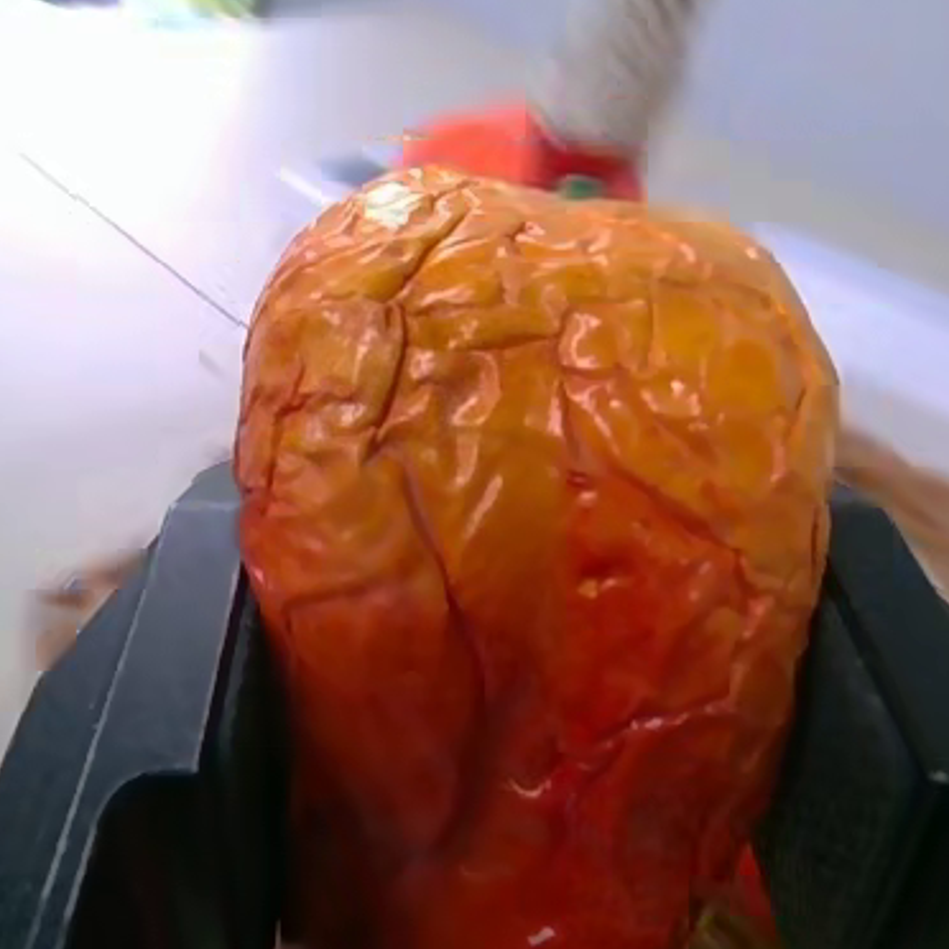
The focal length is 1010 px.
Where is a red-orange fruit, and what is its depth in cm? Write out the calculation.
Location: (537, 582)
Opposite edges: (251, 583), (807, 634)
Apparent span = sqrt((807 - 251)^2 + (634 - 583)^2) = 558 px
Actual span ≈ 3.7 cm
Distance = focal length * actual span / apparent span = 1010 * 3.7 / 558 = 6.7 cm
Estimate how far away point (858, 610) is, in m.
0.065
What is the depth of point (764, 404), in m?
0.067
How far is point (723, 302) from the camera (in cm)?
7.2
